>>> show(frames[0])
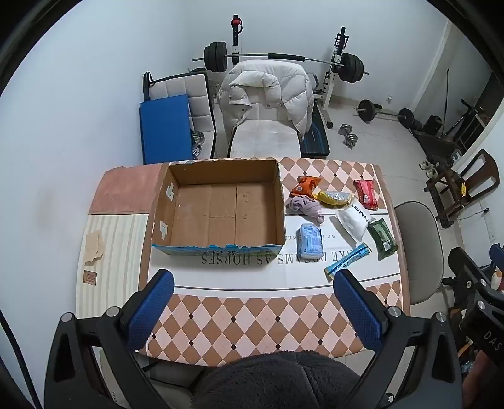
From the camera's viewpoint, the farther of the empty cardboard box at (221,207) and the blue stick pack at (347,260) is the empty cardboard box.
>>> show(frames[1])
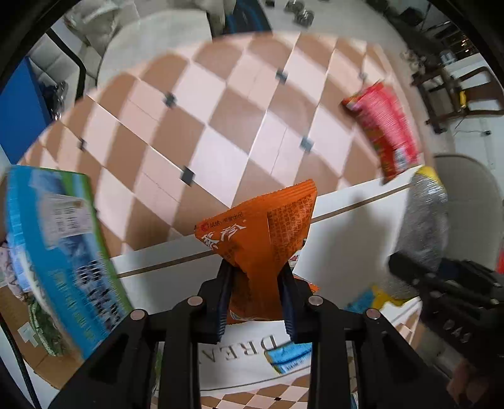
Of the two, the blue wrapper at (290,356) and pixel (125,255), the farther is the blue wrapper at (290,356).
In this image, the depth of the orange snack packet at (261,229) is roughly 93 mm.
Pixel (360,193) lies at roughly 184 mm from the camera.
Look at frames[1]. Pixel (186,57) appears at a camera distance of 147 mm.
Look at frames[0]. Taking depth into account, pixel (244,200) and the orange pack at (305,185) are 188 mm apart.
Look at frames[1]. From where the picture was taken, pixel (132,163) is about 156 mm away.
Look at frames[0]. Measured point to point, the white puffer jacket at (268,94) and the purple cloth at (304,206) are 828 mm apart.
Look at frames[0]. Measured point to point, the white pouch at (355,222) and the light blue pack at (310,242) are 152 mm apart.
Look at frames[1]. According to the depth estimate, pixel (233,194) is 170 mm from the camera.
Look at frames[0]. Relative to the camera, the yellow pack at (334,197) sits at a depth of 553 mm.
